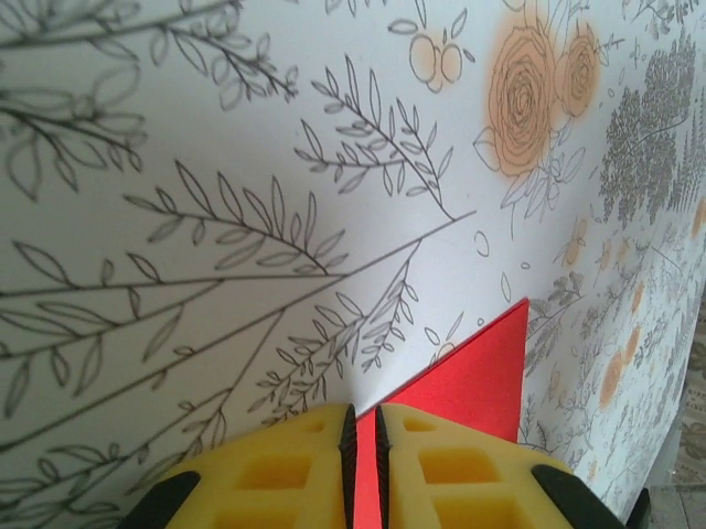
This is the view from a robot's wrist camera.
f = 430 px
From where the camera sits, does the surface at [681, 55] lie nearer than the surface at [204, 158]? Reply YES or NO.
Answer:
NO.
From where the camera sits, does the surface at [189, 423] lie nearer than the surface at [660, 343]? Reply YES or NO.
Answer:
YES.
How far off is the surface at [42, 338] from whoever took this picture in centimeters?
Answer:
5.3 cm.
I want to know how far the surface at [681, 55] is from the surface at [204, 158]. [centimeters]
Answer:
28.3 cm.
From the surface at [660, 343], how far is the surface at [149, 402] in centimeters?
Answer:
43.2 cm.
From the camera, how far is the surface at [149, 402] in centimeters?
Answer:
6.4 cm.
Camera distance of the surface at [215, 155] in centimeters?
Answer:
6.4 cm.
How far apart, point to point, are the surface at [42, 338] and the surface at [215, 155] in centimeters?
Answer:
3.3 cm.
